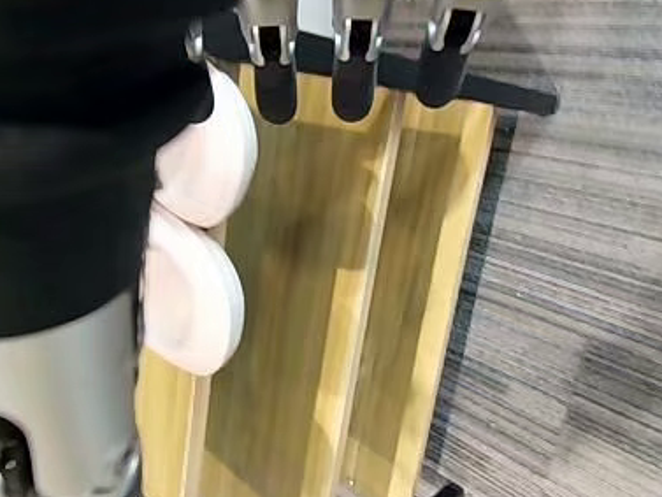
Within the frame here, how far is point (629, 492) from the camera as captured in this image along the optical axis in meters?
0.63

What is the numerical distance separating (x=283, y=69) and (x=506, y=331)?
1.924 ft

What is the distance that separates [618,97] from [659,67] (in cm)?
4.0

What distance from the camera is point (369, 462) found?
702 mm

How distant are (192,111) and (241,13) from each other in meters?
0.08

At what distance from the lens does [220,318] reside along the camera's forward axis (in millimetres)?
302

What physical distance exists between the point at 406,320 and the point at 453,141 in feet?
0.67

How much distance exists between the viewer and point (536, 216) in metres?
0.65

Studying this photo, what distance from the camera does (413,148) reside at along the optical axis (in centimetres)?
60.7

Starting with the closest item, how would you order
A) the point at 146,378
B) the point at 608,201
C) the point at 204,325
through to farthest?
the point at 204,325 → the point at 146,378 → the point at 608,201

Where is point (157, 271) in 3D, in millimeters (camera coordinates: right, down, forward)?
(-110, 15, 338)

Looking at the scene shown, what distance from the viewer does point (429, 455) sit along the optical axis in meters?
0.77

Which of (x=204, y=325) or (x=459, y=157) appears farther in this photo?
(x=459, y=157)

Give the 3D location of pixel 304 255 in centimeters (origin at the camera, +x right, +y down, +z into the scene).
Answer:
(-2.4, 0.6, 49.7)

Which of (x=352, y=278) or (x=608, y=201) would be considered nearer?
(x=352, y=278)

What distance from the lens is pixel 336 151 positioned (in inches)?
18.19

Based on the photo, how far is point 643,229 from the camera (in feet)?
1.95

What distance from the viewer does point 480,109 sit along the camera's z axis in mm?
576

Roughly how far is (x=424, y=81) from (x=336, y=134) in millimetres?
279

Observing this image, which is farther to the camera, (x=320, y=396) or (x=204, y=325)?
(x=320, y=396)

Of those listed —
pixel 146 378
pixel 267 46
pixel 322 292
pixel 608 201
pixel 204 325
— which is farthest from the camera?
pixel 608 201

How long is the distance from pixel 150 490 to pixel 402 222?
37.4cm

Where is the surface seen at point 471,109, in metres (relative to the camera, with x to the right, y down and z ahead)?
(0.140, -0.141, 0.578)
